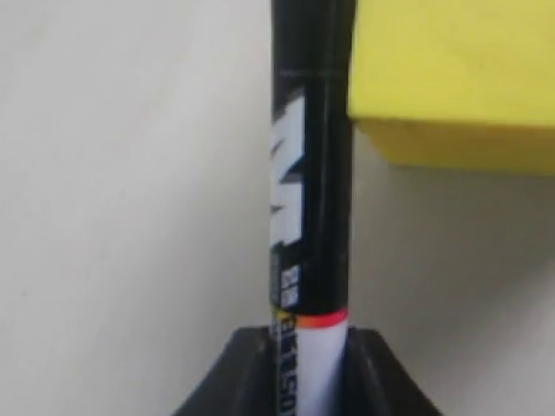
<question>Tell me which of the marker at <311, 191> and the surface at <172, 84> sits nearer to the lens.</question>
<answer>The marker at <311, 191> is in front.</answer>
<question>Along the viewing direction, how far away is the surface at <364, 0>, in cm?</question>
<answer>Close to 8.6 cm.</answer>
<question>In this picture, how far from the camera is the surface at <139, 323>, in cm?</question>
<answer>Approximately 16.7 cm.</answer>
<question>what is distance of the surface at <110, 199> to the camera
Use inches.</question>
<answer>Roughly 6.8 in.</answer>
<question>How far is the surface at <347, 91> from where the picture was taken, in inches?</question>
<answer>Around 3.4 in.</answer>
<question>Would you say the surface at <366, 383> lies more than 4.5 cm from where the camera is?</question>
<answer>yes</answer>
